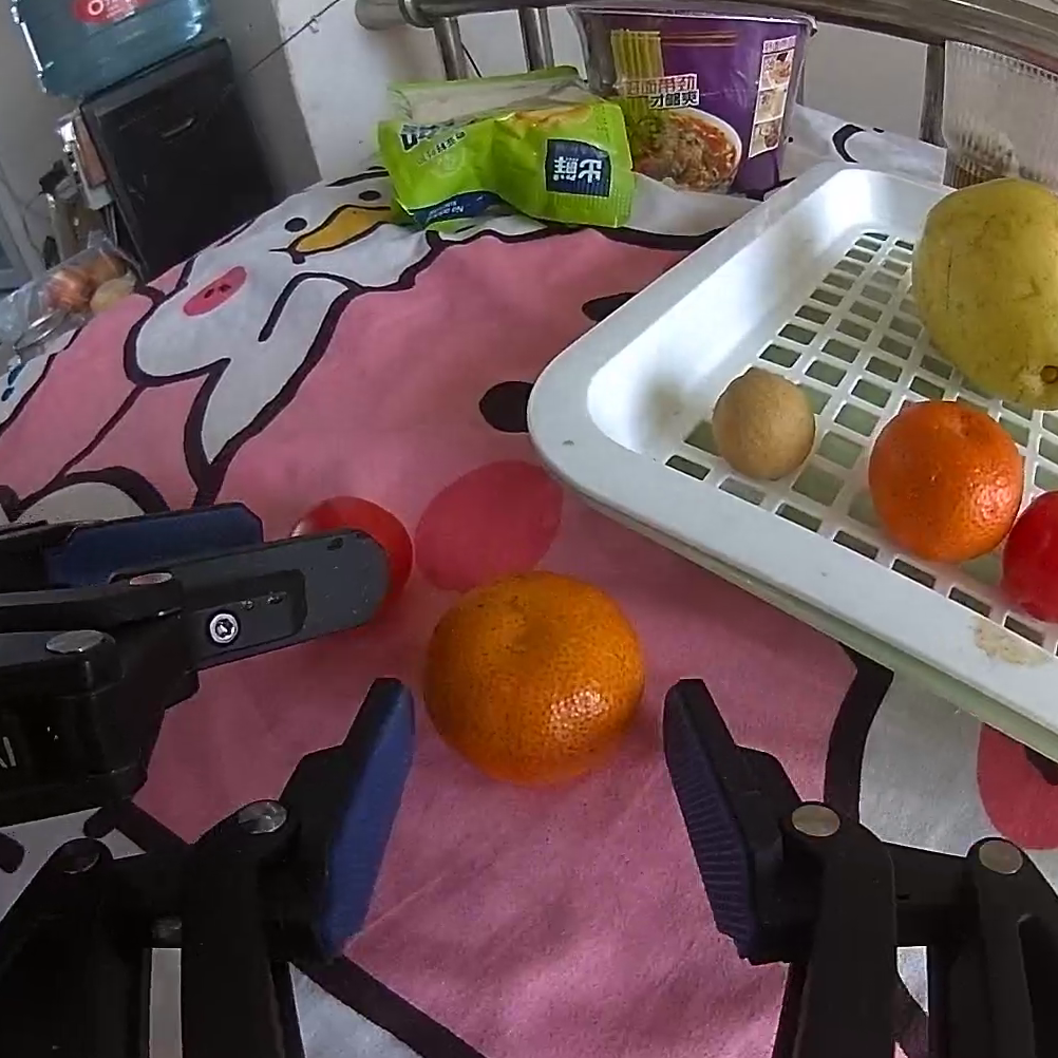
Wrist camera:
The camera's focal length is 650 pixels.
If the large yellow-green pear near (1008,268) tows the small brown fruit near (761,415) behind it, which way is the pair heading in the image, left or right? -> right
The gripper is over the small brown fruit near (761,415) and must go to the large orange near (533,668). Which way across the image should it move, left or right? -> left
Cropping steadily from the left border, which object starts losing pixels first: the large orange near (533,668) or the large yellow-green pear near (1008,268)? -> the large orange
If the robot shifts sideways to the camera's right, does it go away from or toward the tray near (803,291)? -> toward
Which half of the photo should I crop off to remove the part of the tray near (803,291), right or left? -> right
